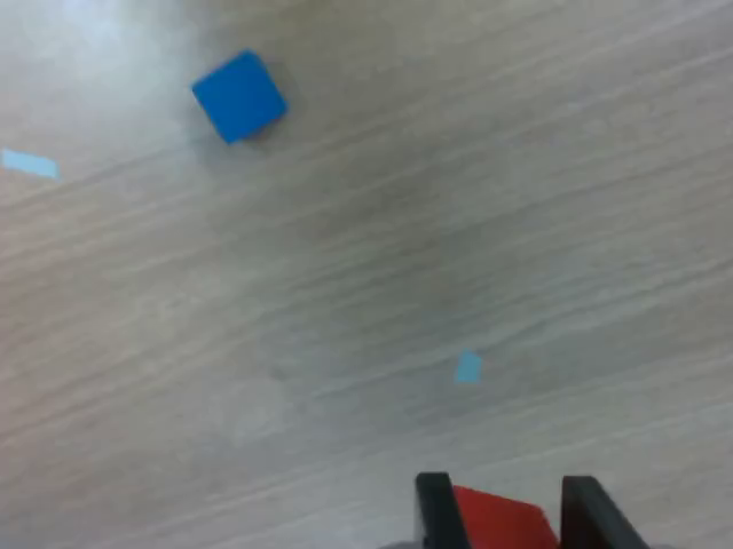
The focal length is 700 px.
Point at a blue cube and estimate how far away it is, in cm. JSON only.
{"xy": [241, 97], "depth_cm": 26.4}
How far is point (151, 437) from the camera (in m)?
0.333
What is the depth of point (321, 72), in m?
0.286
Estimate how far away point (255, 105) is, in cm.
26.5
